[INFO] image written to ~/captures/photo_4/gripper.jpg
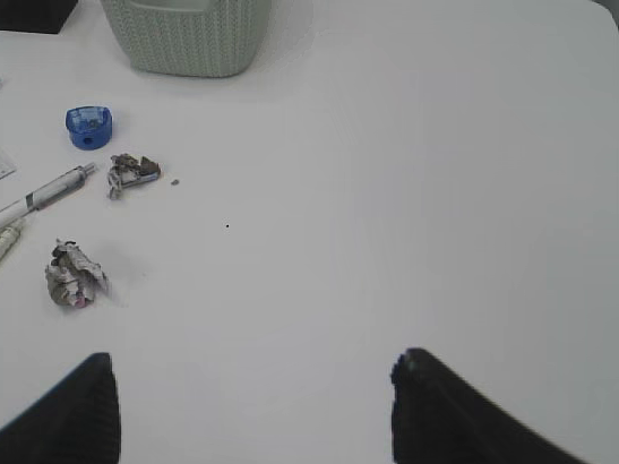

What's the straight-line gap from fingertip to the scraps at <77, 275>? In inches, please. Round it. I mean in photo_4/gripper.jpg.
Around 11 inches.
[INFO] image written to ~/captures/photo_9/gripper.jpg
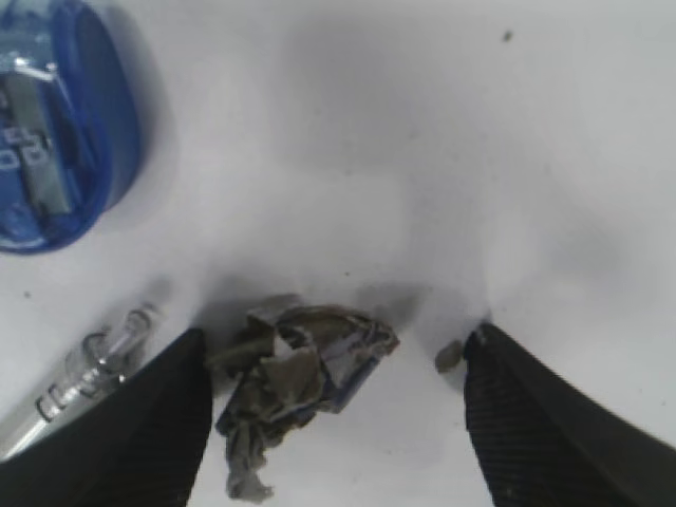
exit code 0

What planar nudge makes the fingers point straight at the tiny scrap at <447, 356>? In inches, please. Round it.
Right 1 inch, down 0 inches.
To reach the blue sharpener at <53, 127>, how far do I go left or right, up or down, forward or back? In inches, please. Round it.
Left 2 inches, up 2 inches, back 1 inch.
